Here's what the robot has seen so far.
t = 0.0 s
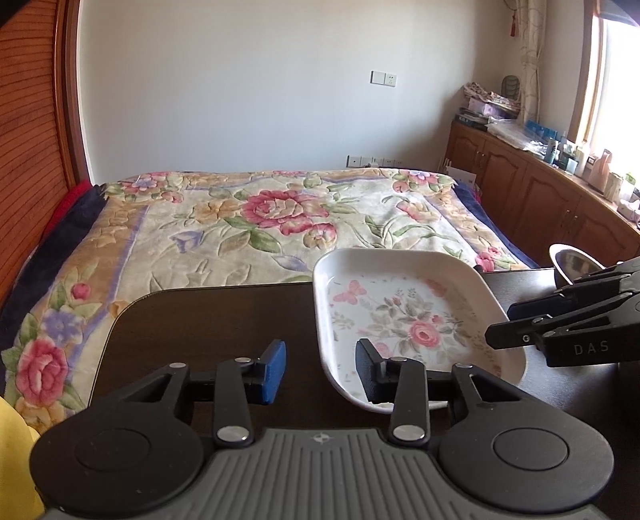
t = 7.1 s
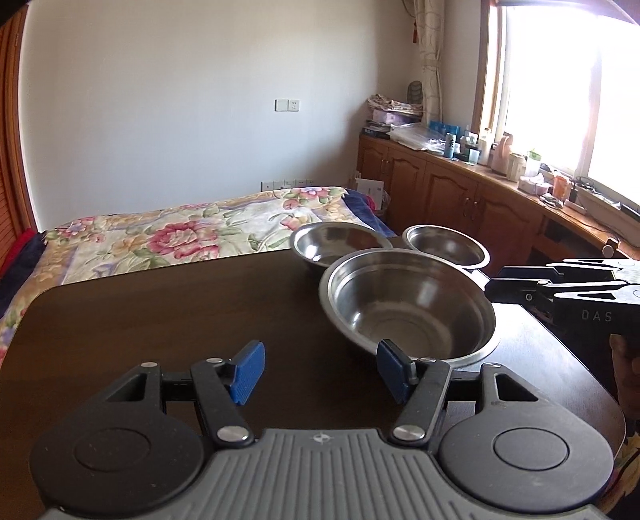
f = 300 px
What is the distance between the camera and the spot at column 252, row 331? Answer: 11.4 in
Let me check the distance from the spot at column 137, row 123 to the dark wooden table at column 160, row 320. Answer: 72.1 in
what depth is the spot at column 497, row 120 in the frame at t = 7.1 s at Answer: 57.6 in
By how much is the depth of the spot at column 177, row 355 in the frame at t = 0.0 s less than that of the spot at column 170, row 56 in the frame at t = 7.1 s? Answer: 43.2 in
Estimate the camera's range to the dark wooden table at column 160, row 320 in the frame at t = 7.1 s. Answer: 11.2 in
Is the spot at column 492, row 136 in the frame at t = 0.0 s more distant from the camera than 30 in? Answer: Yes
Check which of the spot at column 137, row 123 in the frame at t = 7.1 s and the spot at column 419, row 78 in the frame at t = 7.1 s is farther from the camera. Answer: The spot at column 419, row 78 in the frame at t = 7.1 s
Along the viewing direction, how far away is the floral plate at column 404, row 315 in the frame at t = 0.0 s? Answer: 7.8 in
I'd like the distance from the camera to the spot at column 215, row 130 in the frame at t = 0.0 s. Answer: 60.7 in
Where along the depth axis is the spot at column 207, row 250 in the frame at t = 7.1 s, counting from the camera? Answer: 36.4 in
